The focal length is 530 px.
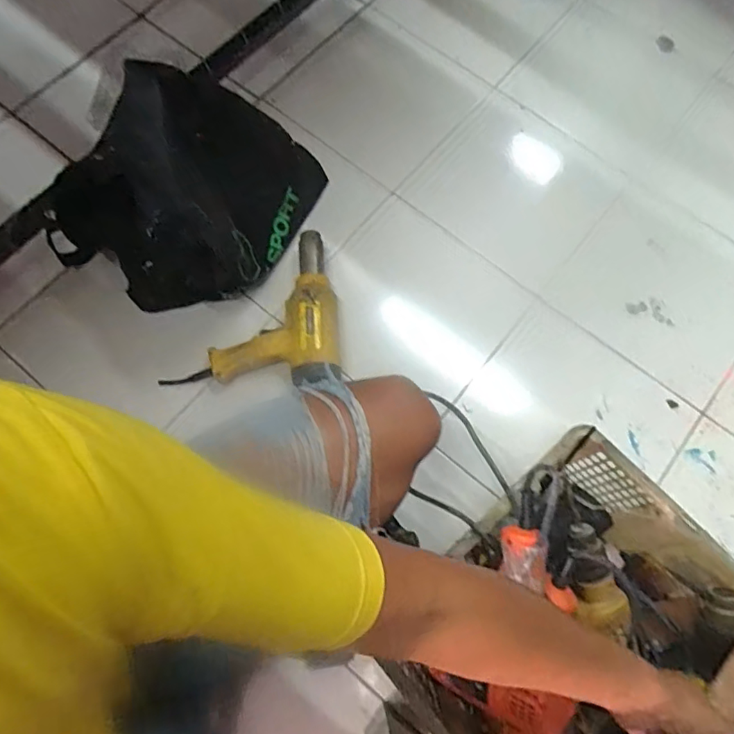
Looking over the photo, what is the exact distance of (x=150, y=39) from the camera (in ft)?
3.070

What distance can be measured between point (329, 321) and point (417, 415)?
0.824 feet

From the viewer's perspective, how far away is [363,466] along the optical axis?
19.18 inches

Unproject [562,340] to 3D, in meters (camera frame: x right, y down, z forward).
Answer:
(0.296, -0.040, 0.800)

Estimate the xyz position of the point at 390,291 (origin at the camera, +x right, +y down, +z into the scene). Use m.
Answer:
(0.036, -0.117, 0.822)

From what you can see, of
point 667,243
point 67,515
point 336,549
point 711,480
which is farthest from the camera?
point 667,243

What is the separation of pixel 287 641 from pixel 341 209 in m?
0.707

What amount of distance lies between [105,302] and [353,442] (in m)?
0.534

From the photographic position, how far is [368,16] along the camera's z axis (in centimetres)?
94.3

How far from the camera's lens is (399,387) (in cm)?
54.9

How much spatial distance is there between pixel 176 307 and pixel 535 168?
616 mm

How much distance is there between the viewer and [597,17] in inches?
37.54

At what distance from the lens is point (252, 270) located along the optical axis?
30.52 inches

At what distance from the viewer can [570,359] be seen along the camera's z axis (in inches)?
31.41

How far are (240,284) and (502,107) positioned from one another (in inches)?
20.96

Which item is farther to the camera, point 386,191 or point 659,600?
point 386,191

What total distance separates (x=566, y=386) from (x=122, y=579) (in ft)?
2.334

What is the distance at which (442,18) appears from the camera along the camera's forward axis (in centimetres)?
101.2

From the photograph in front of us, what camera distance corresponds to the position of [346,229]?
85.7 cm

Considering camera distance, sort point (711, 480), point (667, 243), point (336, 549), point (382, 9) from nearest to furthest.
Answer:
point (336, 549) < point (711, 480) < point (667, 243) < point (382, 9)

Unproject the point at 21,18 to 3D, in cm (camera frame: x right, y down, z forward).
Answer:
(-66.2, -66.7, 100.5)

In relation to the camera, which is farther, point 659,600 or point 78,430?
point 659,600

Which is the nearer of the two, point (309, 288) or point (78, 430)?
point (78, 430)
